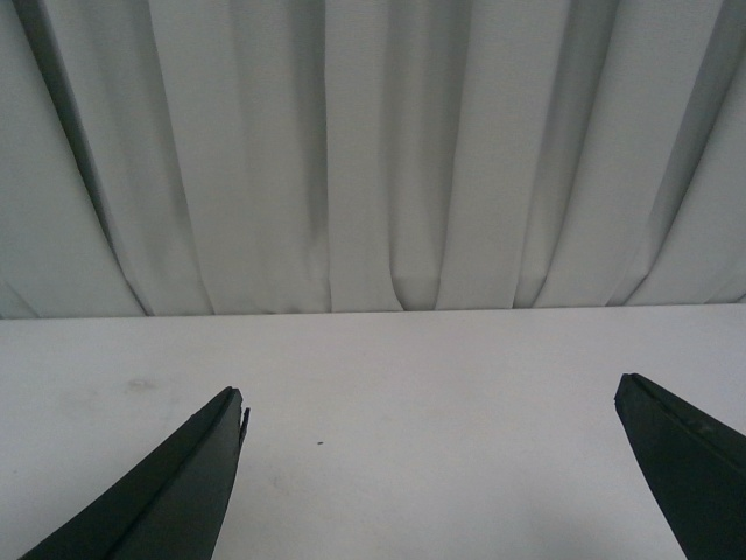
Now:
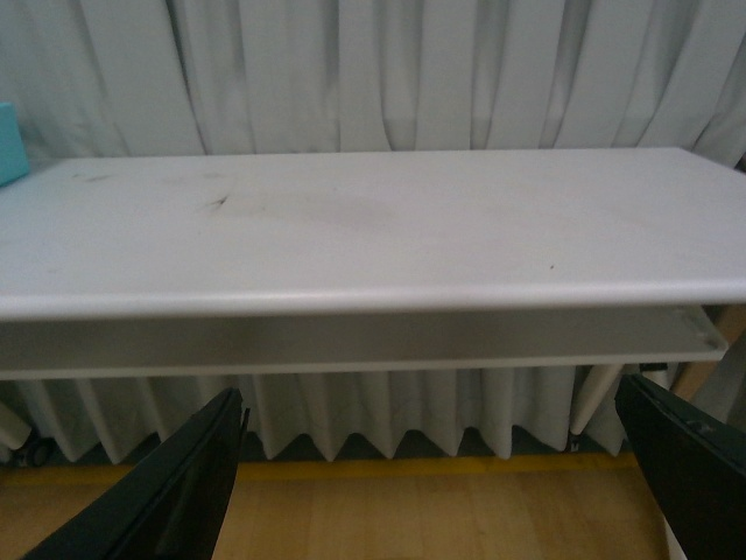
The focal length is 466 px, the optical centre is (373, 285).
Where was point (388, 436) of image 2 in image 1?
hidden
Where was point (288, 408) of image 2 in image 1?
hidden
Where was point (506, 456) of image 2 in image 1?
hidden
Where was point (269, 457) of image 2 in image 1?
hidden
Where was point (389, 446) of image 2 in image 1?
hidden
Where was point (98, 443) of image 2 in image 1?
hidden
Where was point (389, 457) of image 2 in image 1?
hidden
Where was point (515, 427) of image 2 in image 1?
hidden
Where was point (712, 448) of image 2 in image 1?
on the gripper
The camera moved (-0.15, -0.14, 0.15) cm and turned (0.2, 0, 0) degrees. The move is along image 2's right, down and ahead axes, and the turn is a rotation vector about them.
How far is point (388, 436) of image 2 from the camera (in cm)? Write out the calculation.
Same point in image 1: hidden, so can't triangulate
Depth ≈ 93.8 cm
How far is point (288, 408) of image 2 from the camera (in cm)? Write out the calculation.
Same point in image 1: hidden, so can't triangulate
Depth ≈ 93.4 cm
